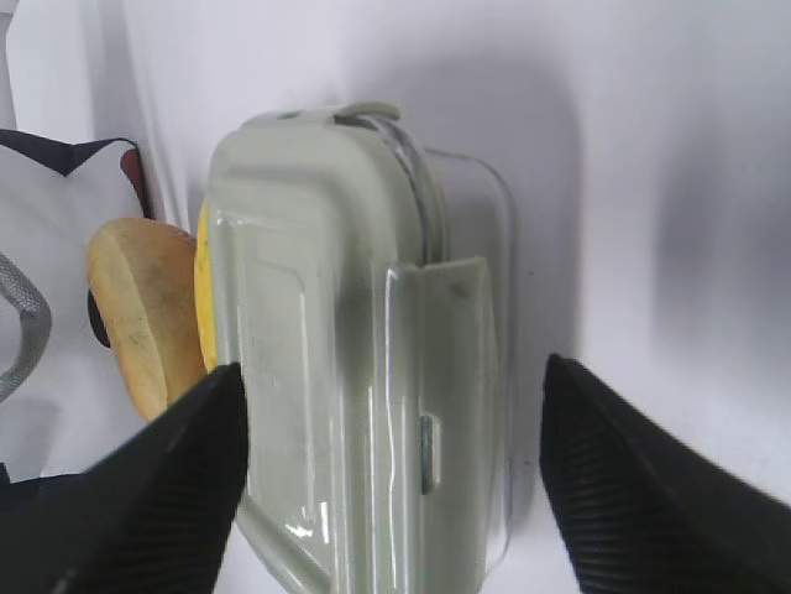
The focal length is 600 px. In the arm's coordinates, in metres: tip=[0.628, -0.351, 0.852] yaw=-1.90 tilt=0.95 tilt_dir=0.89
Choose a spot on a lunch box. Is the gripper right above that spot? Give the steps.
Lunch box: pixel (360, 373)
Going straight down, the gripper lands at: (585, 348)
Offset right in the picture ≈ -0.021 m
Offset up in the picture ≈ -0.001 m
Picture right, in the arm's axes = (cos(yaw), sin(yaw)) = (cos(-1.90), sin(-1.90)) = (-0.323, -0.946)
Picture up, in the arm's axes = (-sin(yaw), cos(yaw)) = (0.946, -0.323)
Move = offset right * picture right + offset up * picture up = -0.021 * (-0.323, -0.946) + (-0.001) * (0.946, -0.323) = (0.006, 0.020) m
New position = tip + move = (0.628, -0.351) + (0.006, 0.020) = (0.634, -0.331) m
Length of the move = sqrt(0.006^2 + 0.020^2) = 0.021 m
Lined up (within 0.02 m)? 0.021 >= 0.02, so no
